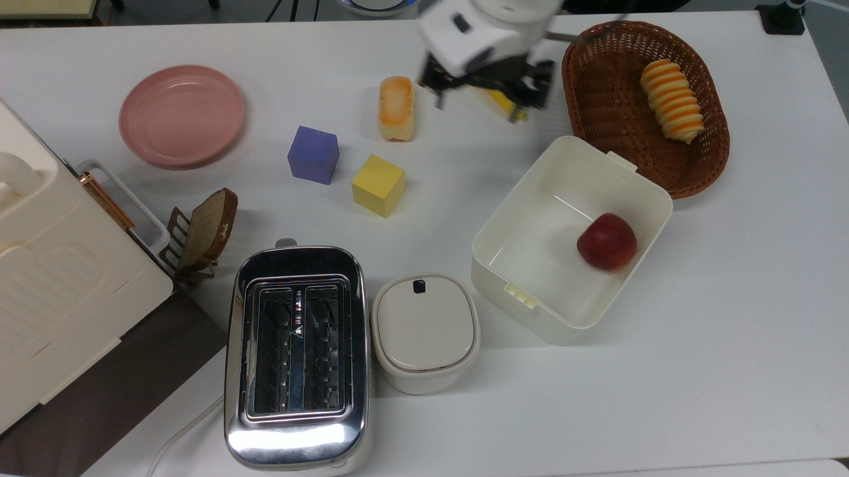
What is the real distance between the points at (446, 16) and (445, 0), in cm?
1.6
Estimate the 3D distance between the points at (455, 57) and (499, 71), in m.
0.085
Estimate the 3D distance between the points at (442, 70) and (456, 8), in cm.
15.6
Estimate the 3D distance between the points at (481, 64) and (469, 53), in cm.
7.2
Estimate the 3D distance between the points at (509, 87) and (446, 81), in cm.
7.4
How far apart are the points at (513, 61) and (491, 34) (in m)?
0.068
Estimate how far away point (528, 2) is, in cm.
50.3
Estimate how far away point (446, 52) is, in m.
0.533
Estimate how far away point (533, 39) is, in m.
0.552
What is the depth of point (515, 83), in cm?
65.5
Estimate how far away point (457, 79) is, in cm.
66.3
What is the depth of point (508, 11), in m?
0.510
